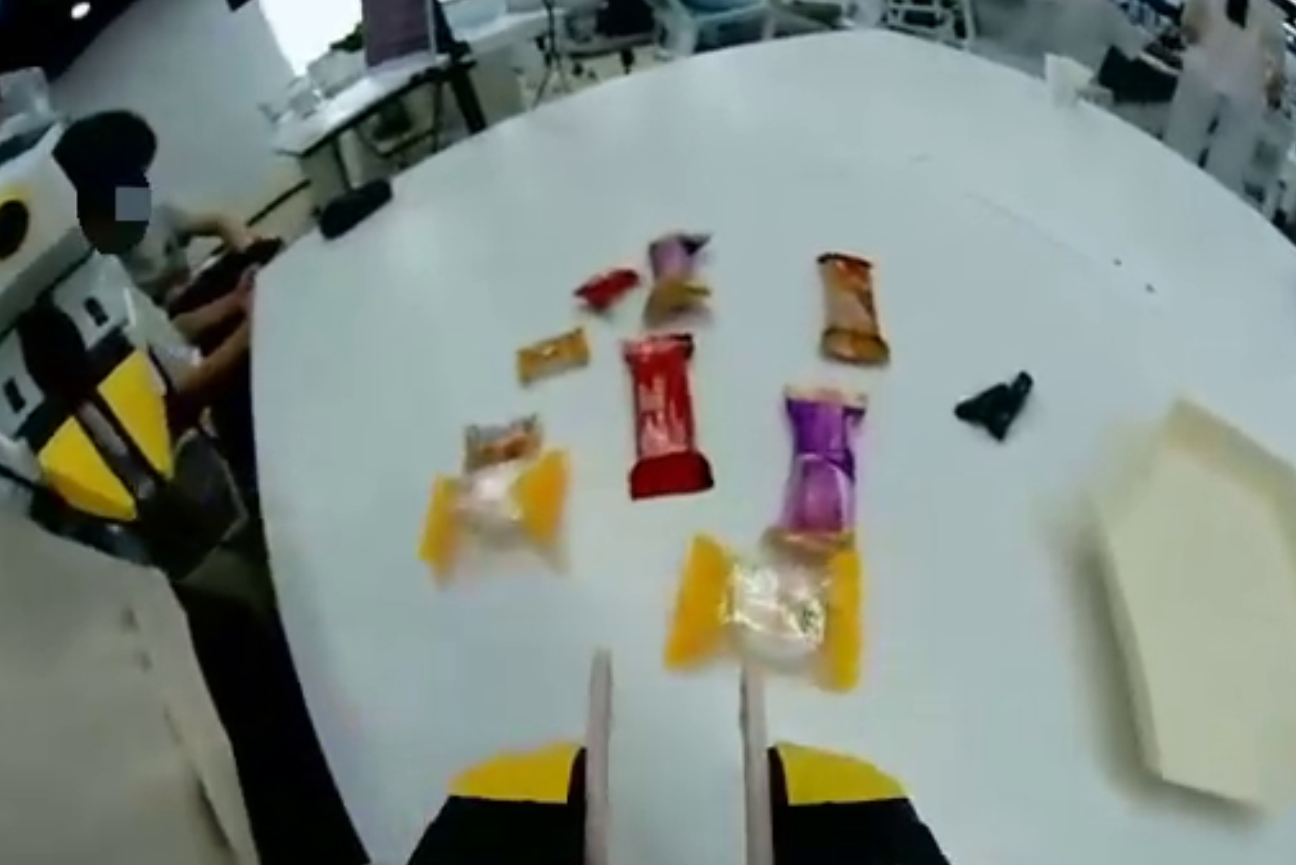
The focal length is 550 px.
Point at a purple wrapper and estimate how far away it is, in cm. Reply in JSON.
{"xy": [827, 424], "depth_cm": 23.1}
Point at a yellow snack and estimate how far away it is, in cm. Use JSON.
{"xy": [776, 607], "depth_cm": 18.9}
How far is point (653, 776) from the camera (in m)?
0.18
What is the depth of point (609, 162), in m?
0.43
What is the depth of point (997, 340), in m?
0.27
